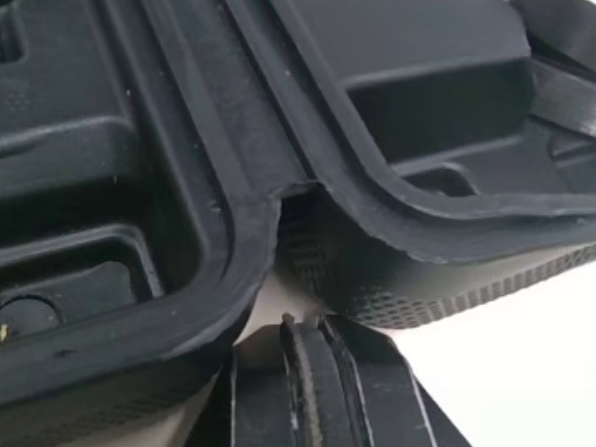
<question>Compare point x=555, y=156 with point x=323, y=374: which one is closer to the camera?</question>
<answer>point x=323, y=374</answer>
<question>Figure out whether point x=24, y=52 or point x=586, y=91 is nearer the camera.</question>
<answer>point x=24, y=52</answer>
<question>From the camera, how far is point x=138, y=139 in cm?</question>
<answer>9.2</answer>
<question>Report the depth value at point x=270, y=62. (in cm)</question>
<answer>9.2</answer>
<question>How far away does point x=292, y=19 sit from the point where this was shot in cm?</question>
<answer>9.5</answer>
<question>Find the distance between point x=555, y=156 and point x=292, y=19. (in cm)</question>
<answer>6.0</answer>
